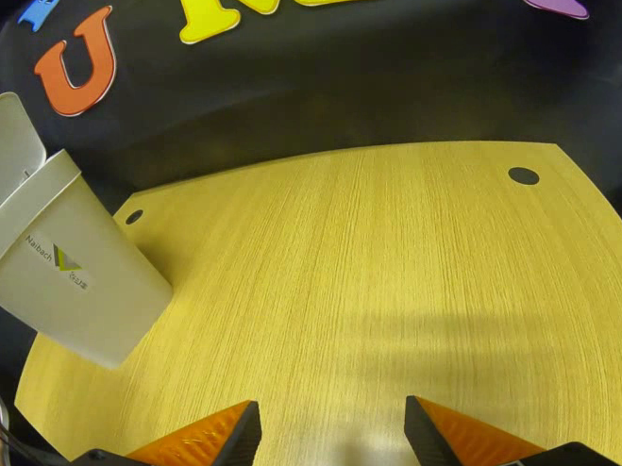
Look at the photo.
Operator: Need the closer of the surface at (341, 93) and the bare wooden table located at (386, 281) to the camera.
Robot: bare wooden table located at (386, 281)
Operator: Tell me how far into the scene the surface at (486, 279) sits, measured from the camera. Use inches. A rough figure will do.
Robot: 12
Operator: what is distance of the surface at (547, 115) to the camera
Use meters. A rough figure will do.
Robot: 0.39
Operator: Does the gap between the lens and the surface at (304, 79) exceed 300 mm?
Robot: yes
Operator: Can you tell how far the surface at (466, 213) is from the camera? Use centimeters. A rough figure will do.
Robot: 39
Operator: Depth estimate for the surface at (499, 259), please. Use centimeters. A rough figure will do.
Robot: 31
